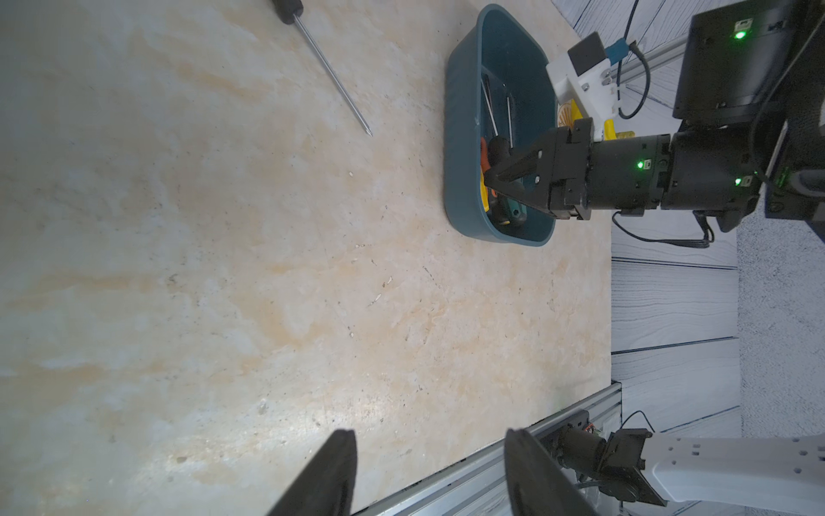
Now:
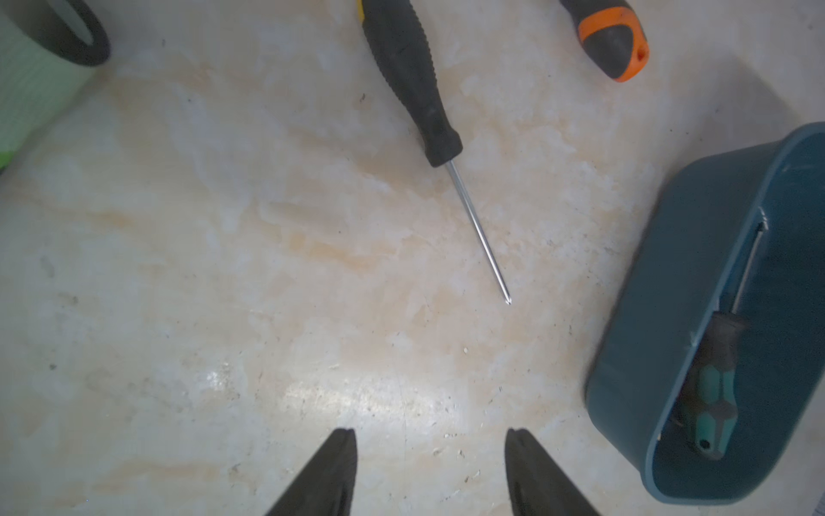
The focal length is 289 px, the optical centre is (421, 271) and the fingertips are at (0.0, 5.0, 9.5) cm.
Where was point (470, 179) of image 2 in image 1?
[316, 41]
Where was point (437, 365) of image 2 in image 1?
[332, 185]
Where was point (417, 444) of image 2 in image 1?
[335, 254]
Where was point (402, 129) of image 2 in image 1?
out of view
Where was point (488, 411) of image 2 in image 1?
[383, 225]
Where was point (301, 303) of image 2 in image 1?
[202, 124]
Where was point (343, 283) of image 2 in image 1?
[236, 109]
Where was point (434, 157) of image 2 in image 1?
[283, 16]
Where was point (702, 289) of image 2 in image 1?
[472, 109]
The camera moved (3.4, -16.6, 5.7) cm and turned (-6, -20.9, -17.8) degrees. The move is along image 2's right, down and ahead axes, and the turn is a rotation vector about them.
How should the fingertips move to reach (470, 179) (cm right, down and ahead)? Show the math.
Same point in image 1: (316, 41)
Lens distortion: small, but non-square pixels can throw off triangulation
Depth by eye ≈ 18.0 cm
Right of the camera ≈ 3.1 cm
Down from the camera ≈ -5.4 cm
Offset = (right, down, depth) - fingertips = (3.1, -5.4, 18.0) - (0.0, 5.0, 9.5) = (3.1, -10.4, 8.5) cm
Between the fingers? no
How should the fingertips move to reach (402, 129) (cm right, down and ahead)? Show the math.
Same point in image 1: out of view, so can't triangulate
Depth by eye ≈ 16.3 cm
Right of the camera ≈ -1.0 cm
Down from the camera ≈ -7.5 cm
Offset = (right, down, depth) - fingertips = (-1.0, -7.5, 16.3) - (0.0, 5.0, 9.5) = (-1.0, -12.5, 6.8) cm
Between the fingers? no
